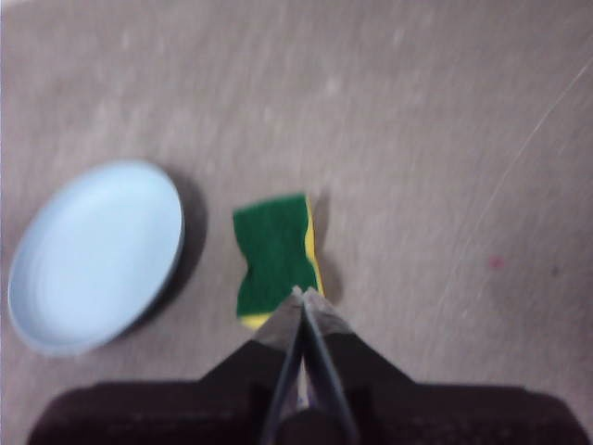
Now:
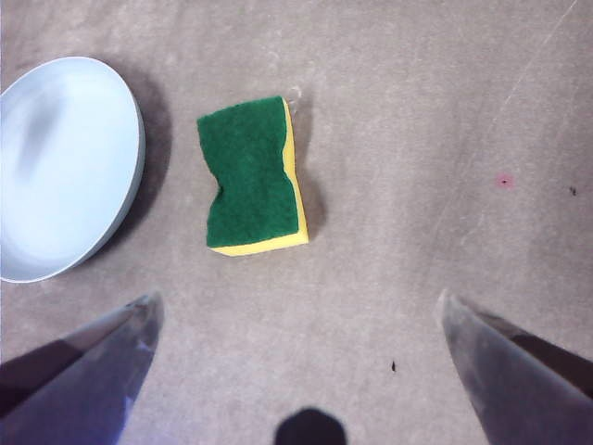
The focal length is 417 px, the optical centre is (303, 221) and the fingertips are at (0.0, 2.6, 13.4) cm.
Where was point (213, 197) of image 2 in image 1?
[243, 276]
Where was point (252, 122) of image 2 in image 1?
[279, 216]
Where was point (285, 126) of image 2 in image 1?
[307, 219]
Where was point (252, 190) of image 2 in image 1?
[278, 270]
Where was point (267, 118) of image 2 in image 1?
[292, 212]
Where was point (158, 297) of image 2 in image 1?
[187, 364]
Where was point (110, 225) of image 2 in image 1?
[147, 300]
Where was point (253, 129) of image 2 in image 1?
[280, 221]
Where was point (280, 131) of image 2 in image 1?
[302, 222]
